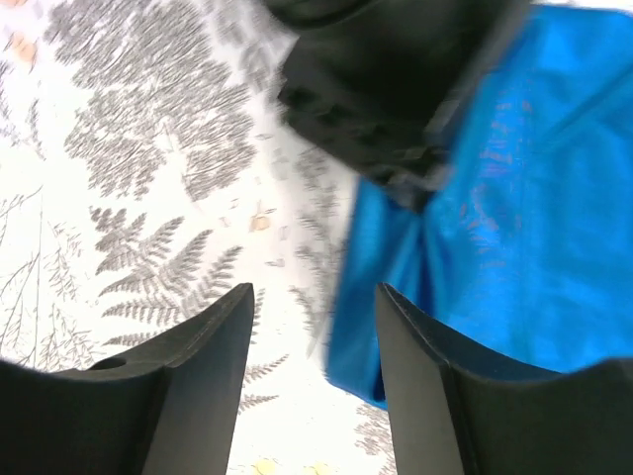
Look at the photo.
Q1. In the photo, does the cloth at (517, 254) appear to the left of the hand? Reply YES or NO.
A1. NO

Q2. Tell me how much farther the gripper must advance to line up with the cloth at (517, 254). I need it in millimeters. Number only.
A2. 64

